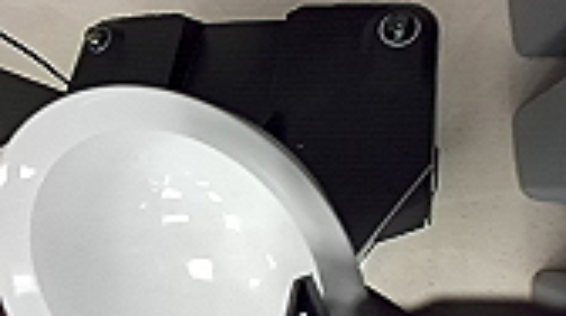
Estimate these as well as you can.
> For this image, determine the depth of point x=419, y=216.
17.5 inches.
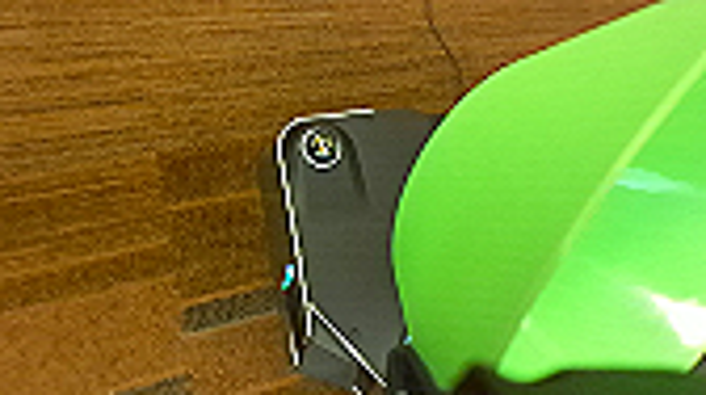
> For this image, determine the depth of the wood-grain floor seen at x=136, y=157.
29.3 inches.
